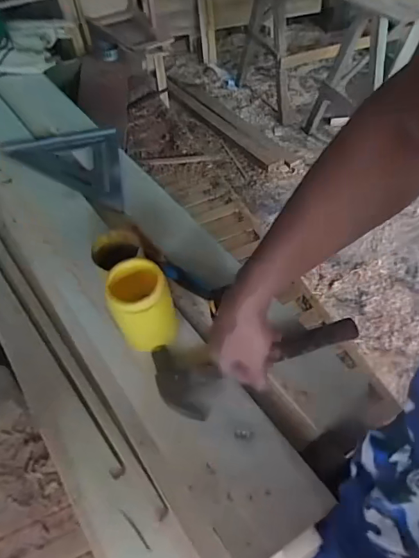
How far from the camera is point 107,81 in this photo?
68.53 inches

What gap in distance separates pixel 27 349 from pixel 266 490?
0.602 m

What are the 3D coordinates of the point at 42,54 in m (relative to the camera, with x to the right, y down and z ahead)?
(-0.531, -0.718, 1.286)

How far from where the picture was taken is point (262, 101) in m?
2.387

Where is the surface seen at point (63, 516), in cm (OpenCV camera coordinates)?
(-27.9, 45.2, 78.7)

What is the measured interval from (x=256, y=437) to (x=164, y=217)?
1.586ft

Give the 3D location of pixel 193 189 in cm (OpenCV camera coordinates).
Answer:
(-5.2, -29.6, 132.4)

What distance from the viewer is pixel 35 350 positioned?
2.941ft

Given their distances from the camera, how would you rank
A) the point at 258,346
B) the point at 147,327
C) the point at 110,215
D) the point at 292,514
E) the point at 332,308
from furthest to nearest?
the point at 332,308
the point at 110,215
the point at 147,327
the point at 292,514
the point at 258,346

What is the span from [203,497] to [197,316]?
293 mm

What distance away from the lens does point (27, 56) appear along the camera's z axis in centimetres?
128.8

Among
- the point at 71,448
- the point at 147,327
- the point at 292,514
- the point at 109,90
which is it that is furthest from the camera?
the point at 109,90

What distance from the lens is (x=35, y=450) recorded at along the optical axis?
2.818 feet

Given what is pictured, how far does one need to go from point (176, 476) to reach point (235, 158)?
177.4cm

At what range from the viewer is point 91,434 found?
2.457 feet

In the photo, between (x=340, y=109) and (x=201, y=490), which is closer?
(x=201, y=490)

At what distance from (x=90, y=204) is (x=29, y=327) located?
30.9 cm

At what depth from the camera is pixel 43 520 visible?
0.782 m

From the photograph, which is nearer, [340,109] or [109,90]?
[109,90]

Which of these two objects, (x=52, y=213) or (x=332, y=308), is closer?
(x=52, y=213)

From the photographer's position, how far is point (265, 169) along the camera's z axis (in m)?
2.024

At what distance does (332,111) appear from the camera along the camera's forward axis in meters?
2.154

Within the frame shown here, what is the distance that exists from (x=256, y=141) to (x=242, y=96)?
43.2cm
